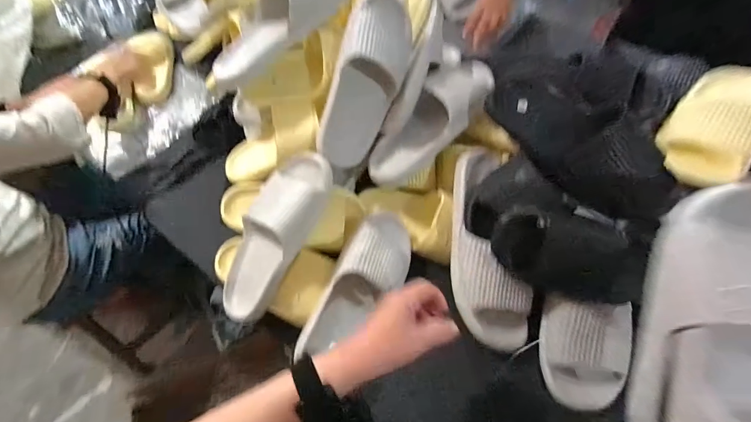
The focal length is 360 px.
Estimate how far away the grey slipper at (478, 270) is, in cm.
52.4
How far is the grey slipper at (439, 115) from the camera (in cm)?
59.4
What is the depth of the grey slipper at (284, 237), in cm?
53.5
